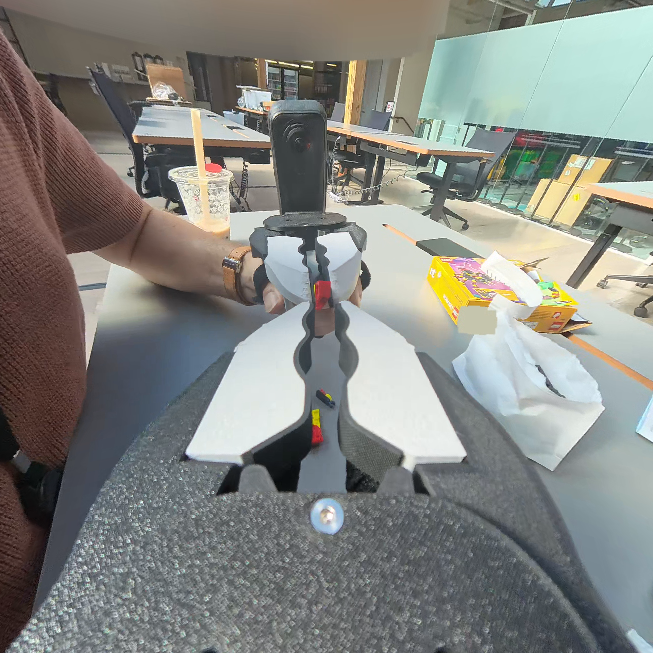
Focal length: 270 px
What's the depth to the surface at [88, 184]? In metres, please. 0.269 metres.
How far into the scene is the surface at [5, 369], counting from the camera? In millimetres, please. 169 millimetres.
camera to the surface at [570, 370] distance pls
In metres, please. 0.233 metres.
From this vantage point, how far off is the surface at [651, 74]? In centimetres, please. 242.3 centimetres.
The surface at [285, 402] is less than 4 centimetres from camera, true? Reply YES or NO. NO.
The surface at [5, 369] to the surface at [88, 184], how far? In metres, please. 0.197 metres.
